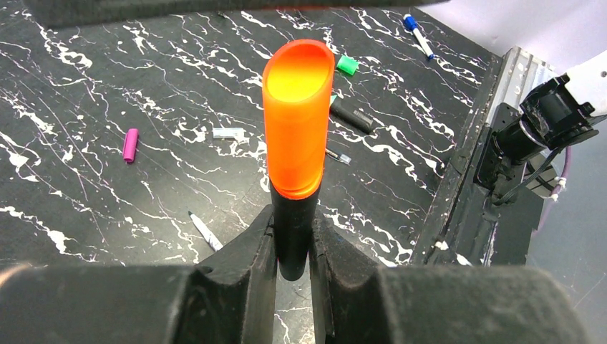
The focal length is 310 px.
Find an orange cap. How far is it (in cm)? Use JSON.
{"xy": [298, 72], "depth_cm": 6.8}
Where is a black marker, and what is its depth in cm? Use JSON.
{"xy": [353, 116], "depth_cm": 46.4}
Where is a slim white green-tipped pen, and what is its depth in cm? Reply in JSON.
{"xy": [209, 236], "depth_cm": 34.8}
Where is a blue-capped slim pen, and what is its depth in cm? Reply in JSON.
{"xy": [409, 23], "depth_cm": 60.6}
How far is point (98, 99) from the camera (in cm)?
39.9
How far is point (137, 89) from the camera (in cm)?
41.8
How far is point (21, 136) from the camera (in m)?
0.36
